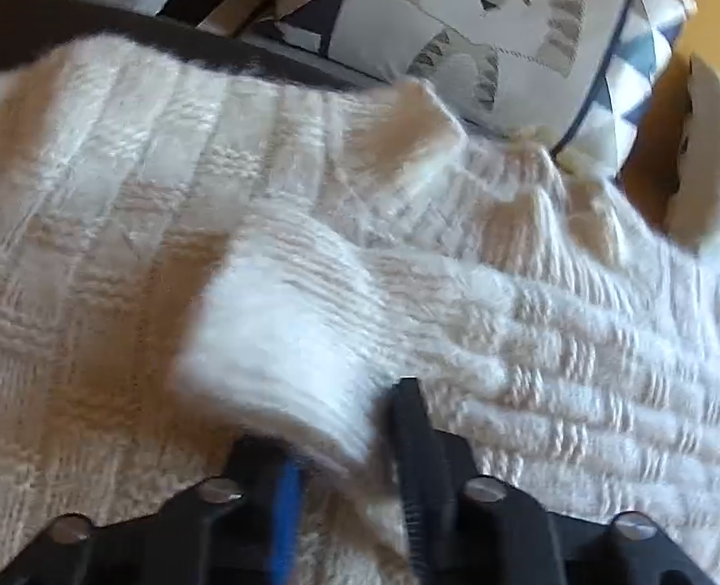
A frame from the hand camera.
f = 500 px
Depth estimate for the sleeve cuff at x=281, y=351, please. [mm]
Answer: around 113mm
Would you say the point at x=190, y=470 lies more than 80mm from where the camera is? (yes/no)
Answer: yes
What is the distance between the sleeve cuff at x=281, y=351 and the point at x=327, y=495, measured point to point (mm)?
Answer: around 37mm
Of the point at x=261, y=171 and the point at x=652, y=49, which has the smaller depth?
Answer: the point at x=261, y=171
